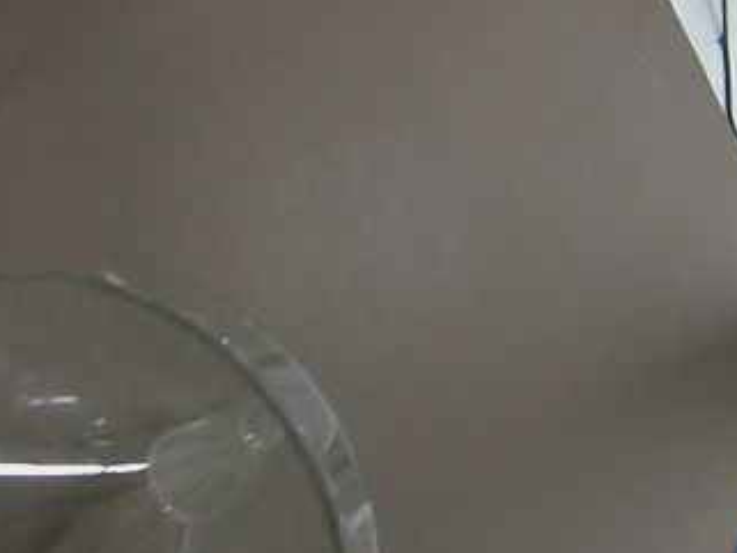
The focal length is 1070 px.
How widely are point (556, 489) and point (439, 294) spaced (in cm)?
8.5

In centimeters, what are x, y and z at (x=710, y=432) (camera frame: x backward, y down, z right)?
(-43.3, 6.3, 13.9)

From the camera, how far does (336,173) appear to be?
314mm

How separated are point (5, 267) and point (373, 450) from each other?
12.1 centimetres

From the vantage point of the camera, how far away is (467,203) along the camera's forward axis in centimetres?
35.0

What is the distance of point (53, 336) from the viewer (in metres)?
0.253

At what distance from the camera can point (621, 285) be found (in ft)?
1.315

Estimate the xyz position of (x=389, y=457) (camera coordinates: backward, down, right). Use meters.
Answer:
(-0.320, 0.054, 0.006)

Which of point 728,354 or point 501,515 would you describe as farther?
point 728,354

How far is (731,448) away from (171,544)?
10.35 inches

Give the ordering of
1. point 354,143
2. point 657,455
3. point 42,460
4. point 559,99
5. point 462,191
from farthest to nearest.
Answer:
point 657,455 > point 559,99 > point 462,191 > point 354,143 > point 42,460

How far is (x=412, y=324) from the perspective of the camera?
33.0cm

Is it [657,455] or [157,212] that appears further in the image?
[657,455]

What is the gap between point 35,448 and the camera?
0.817 ft

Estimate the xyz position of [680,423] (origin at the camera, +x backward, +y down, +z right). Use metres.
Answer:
(-0.420, 0.058, 0.123)

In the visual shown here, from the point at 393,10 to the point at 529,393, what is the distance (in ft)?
0.444

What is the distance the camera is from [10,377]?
0.246 meters

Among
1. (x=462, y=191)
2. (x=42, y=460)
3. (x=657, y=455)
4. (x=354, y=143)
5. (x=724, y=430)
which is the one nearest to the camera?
(x=42, y=460)

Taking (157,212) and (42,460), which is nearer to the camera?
(42,460)

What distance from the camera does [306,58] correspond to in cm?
30.9

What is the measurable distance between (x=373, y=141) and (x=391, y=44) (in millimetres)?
33

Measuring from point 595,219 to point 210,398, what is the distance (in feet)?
0.580

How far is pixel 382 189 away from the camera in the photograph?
325 mm
